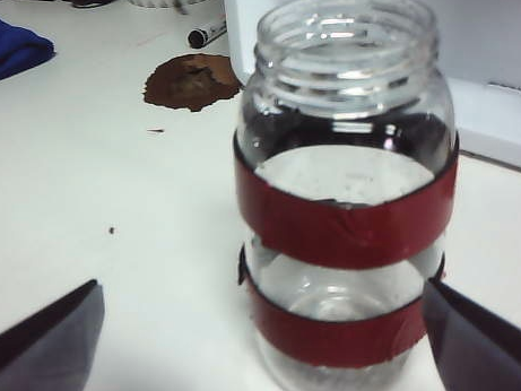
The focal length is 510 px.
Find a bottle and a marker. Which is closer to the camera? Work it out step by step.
Bottle: pixel (345, 140), depth ≈ 12.4 cm
Marker: pixel (207, 33), depth ≈ 47.9 cm
Comparison: 12.4 < 47.9
Closer to the camera: bottle
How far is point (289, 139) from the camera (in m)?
0.131
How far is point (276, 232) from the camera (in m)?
0.138
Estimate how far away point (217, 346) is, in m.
0.206
